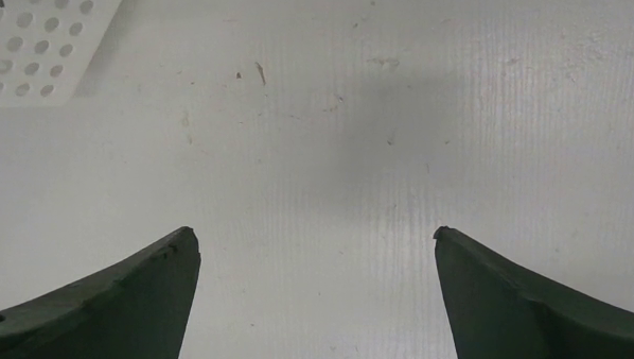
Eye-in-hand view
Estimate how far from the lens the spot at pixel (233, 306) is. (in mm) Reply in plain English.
In camera coordinates, the spot at pixel (233, 306) has a depth of 360 mm.
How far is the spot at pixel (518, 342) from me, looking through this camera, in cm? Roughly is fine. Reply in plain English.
The spot at pixel (518, 342) lies at roughly 9 cm from the camera.
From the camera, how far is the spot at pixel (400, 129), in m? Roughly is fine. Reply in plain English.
From the lens, the spot at pixel (400, 129) is about 0.30 m away.
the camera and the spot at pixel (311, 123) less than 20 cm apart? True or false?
False
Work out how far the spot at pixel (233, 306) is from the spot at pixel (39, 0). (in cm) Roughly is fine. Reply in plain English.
The direct distance between the spot at pixel (233, 306) and the spot at pixel (39, 0) works out to 27 cm.
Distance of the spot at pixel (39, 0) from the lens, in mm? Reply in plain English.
From the lens, the spot at pixel (39, 0) is about 336 mm away.
